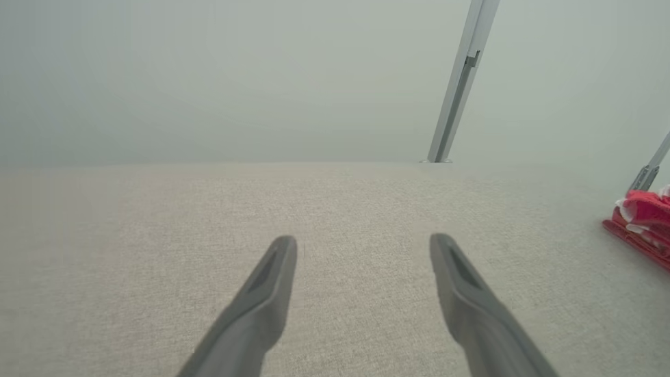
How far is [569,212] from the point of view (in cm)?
38.6

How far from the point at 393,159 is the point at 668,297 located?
573 mm

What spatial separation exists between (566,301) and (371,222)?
0.556 feet

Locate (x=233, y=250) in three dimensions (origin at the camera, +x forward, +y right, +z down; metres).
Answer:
(0.256, -0.074, 0.046)

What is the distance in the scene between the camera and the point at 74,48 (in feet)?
1.68

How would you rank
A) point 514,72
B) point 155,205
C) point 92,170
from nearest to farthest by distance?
point 155,205 < point 92,170 < point 514,72

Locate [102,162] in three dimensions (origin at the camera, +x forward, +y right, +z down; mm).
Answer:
(610, -394, -44)

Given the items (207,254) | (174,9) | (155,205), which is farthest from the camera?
(174,9)

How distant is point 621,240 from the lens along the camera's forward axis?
0.34 metres

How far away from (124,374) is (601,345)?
293 mm

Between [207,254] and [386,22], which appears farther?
[386,22]

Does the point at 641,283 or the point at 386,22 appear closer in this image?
the point at 641,283

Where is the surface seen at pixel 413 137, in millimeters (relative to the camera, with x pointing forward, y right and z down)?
(778, 183, -117)

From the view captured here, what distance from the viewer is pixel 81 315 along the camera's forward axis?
7.71 inches

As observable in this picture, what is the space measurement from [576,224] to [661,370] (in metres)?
0.18

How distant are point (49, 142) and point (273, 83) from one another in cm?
36.6

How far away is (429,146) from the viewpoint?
0.80 metres

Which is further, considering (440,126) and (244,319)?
(440,126)

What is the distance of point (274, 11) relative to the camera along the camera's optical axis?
1.866ft

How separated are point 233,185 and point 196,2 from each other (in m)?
0.35

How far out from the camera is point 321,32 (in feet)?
1.99

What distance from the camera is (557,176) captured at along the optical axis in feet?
1.62

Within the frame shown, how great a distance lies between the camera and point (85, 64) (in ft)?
1.73
